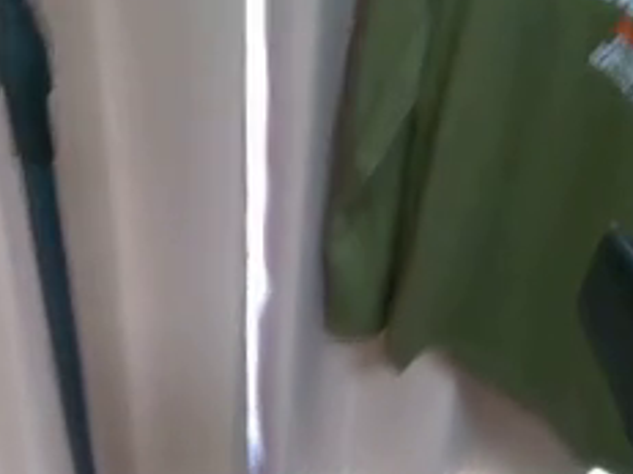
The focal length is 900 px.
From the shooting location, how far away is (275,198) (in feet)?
2.568

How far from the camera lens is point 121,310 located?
848mm

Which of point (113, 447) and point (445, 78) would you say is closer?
point (445, 78)

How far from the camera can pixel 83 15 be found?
0.652 m

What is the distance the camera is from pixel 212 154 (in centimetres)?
74.7

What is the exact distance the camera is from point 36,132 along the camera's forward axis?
0.500m

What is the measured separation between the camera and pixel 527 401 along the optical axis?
2.756ft

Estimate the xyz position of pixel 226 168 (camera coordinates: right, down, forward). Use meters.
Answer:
(-0.080, -0.058, 0.758)

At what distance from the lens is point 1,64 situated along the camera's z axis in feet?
1.570

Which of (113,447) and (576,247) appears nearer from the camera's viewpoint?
(576,247)

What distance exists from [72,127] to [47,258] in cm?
18.8

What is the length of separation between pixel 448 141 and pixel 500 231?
0.102 m

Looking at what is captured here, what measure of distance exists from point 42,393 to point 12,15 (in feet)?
1.613

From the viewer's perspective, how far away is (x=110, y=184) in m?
0.754

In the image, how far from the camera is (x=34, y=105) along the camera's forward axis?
49.1 centimetres

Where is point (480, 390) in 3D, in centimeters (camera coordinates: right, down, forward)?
(17.4, 16.8, 99.6)

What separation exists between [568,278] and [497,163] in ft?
0.350

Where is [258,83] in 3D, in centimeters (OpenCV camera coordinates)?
(-4.9, -12.1, 71.4)

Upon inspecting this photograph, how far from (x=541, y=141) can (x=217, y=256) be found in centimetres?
29.6

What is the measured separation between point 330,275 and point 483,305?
0.459 ft
